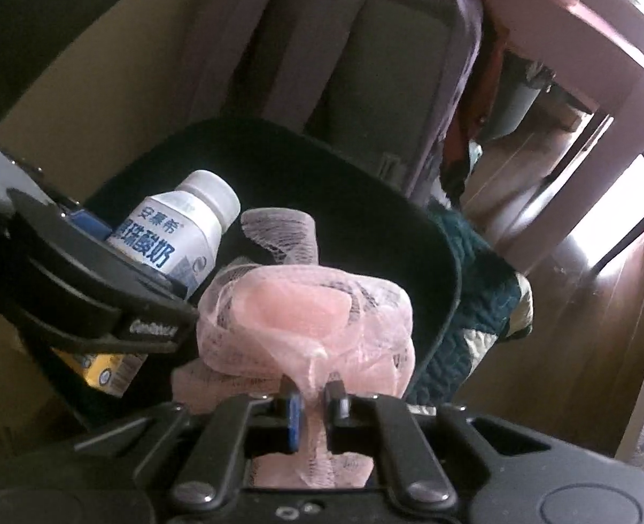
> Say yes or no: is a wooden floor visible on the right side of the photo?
Yes, it is.
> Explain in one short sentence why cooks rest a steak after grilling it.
Resting helps the steak keep more of its juices when it is cut.
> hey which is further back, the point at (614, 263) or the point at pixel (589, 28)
The point at (614, 263) sits farther back.
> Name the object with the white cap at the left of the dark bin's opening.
A plastic drink bottle
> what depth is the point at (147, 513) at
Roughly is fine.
Approximately 0.05 m.
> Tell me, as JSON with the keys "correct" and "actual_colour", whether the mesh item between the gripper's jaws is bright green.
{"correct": false, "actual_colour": "pale pink"}
